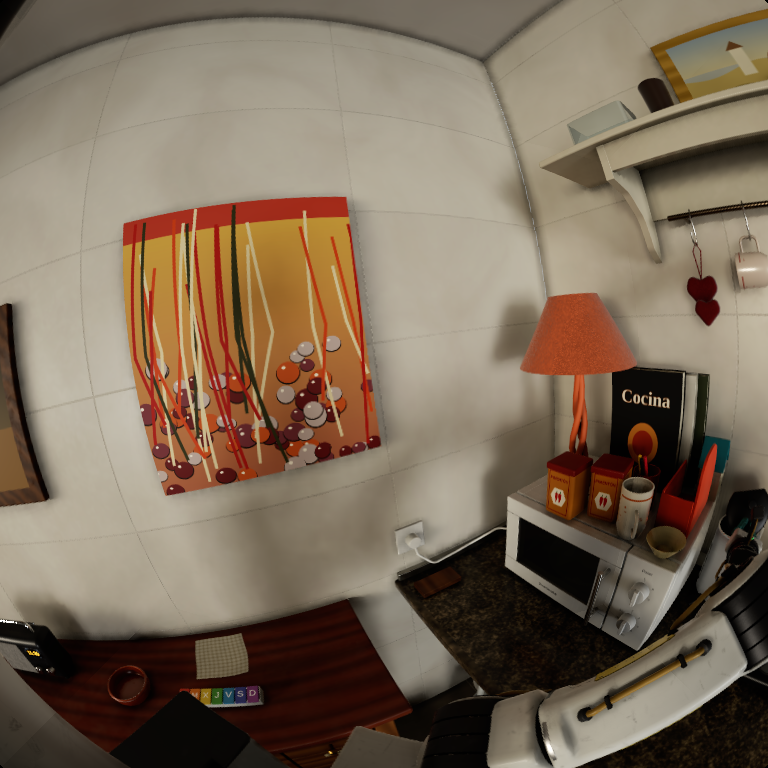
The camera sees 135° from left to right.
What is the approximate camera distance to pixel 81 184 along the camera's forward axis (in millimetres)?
412

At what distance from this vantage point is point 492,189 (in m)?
0.848

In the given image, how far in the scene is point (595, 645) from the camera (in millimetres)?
435

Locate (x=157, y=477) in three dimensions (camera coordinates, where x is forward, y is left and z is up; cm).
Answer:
(56.4, 48.7, -20.1)

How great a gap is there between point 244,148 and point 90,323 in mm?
517

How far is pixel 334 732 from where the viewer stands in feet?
1.160

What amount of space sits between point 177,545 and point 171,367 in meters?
0.413

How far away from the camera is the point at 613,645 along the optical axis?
413mm

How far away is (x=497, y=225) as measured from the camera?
86.2 centimetres

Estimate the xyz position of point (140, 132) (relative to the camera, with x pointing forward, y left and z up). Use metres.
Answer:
(0.450, 0.577, 0.596)

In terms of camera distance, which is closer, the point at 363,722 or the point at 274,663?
the point at 363,722

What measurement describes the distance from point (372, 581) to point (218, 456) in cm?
54.4

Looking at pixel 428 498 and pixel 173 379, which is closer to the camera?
pixel 173 379

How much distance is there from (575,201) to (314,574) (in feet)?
4.205

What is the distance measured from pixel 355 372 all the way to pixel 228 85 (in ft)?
2.729

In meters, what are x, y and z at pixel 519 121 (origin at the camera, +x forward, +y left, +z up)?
(0.811, -0.475, 0.920)

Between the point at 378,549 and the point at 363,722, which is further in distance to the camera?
the point at 378,549

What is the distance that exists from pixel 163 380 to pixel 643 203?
3.754ft

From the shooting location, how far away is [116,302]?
0.501m

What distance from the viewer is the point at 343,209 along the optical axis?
2.146 feet

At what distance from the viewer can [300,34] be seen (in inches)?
21.62
